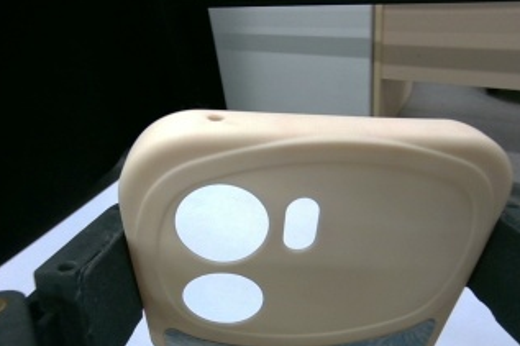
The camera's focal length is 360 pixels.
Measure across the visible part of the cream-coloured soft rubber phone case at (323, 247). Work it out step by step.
Actual size ≈ 7.5 cm
Endpoints: (129, 246), (480, 249)
Size in the image = √((480 − 129)² + (249 − 246)²) = 351 px
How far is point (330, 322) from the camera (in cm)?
8.3
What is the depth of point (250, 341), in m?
0.087
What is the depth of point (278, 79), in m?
1.648
